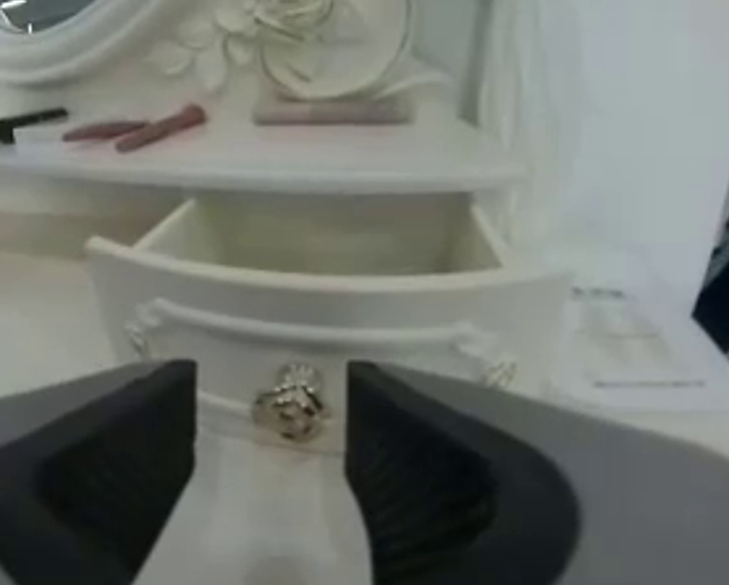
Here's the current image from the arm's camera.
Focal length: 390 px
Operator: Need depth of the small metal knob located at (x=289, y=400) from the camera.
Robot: 12.6 cm
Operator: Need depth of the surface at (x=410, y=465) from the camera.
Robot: 8.4 cm
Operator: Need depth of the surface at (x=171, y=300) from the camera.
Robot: 12.3 cm
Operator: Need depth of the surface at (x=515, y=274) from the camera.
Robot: 13.5 cm
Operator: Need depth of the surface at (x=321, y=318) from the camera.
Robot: 11.8 cm
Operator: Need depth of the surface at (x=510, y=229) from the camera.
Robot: 27.5 cm
